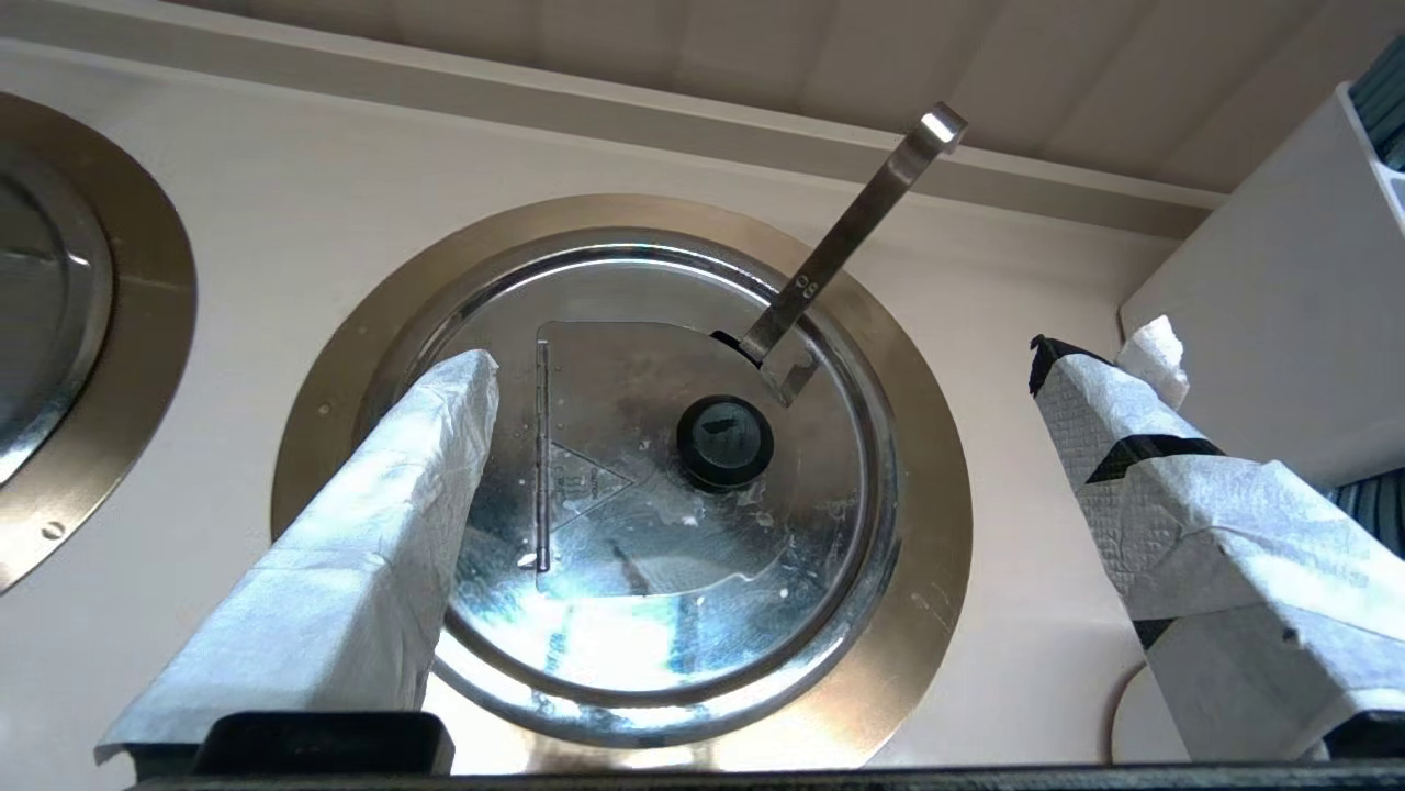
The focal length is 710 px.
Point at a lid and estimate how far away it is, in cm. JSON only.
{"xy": [56, 267], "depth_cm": 31.4}
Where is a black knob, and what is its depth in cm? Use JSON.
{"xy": [725, 430], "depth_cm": 31.6}
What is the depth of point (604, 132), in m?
0.404
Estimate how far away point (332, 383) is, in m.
0.309
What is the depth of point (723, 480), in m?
0.307
